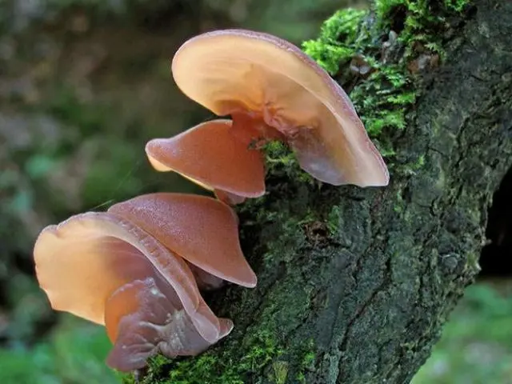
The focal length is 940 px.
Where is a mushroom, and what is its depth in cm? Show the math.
Location: (144, 272)
Endpoints: (37, 275), (251, 270)
Apparent size = √((251 - 37)² + (275 - 270)²) = 214 px
Real size ≈ 6.9 cm
Depth = focal length · real size / apparent size = 940 · 6.9 / 214 = 30.3 cm
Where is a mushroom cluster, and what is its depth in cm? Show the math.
Location: (199, 231)
Endpoints: (96, 322), (314, 63)
Apparent size = √((314 - 96)² + (322 - 63)²) = 339 px
Real size ≈ 10.9 cm
Depth = focal length · real size / apparent size = 940 · 10.9 / 339 = 30.2 cm
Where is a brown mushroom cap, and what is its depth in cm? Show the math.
Location: (281, 102)
Endpoints: (188, 41), (388, 174)
Apparent size = √((388 - 188)² + (174 - 41)²) = 240 px
Real size ≈ 7.7 cm
Depth = focal length · real size / apparent size = 940 · 7.7 / 240 = 30.2 cm
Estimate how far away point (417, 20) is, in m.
0.33
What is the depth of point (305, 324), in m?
0.30
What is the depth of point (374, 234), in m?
0.31
